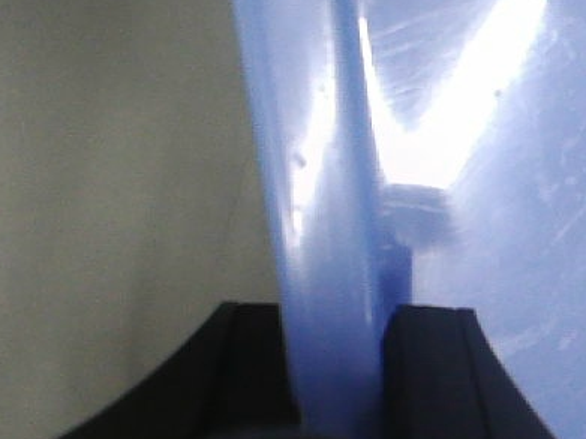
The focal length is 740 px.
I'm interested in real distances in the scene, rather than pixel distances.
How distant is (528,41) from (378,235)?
0.151 ft

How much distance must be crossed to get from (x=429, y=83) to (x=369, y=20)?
16 millimetres

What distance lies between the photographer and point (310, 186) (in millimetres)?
107

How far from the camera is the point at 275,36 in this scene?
0.345ft

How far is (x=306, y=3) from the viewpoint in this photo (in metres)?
0.104

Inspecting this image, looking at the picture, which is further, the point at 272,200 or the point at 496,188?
the point at 496,188

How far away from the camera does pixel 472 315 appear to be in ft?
0.357

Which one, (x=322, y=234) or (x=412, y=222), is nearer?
(x=322, y=234)

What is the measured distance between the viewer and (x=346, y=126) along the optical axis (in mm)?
120

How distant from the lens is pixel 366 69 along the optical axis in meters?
0.138

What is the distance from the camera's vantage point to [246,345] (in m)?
0.100

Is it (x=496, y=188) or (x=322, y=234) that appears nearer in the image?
(x=322, y=234)

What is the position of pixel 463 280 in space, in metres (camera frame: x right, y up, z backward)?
(0.034, -0.012, -0.148)

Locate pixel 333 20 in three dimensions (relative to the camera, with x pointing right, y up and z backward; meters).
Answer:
(0.006, 0.029, -0.107)

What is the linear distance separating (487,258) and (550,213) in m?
0.015

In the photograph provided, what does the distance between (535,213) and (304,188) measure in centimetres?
6.0

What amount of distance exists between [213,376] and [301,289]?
0.065ft

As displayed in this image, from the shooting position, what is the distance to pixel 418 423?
81 millimetres

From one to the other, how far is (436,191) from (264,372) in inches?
2.50

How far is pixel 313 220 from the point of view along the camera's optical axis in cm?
10.8

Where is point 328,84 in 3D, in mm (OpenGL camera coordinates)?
(5, 20, -108)
